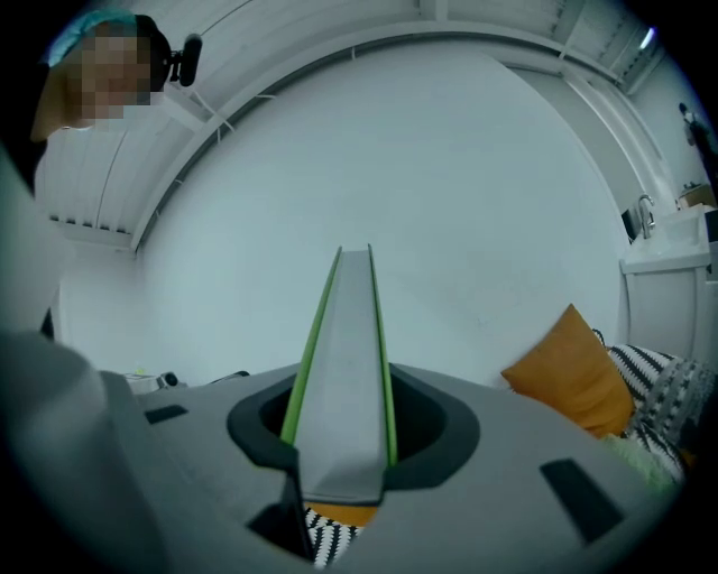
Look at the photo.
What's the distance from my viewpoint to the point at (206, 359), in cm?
80.9
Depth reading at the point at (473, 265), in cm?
50.9
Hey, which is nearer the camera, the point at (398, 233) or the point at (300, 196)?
point at (398, 233)
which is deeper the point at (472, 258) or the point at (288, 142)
point at (288, 142)
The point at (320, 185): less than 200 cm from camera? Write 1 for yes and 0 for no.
1
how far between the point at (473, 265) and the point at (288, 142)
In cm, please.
105.2
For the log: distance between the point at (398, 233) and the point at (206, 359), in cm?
131.5
